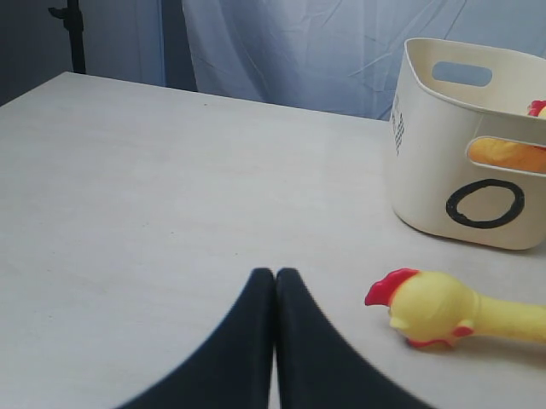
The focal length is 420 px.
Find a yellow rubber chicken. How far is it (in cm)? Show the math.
Pixel: (432, 308)
Edges: (455, 278), (455, 343)
Span in pixels = 343 − 278 = 65 px
Real span ≈ 5.0 cm
Distance = focal length × real span ÷ span in pixels = 420 × 5.0 ÷ 65 = 32.3 cm
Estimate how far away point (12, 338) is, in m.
0.30
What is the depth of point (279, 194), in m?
0.48
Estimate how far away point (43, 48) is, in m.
1.07
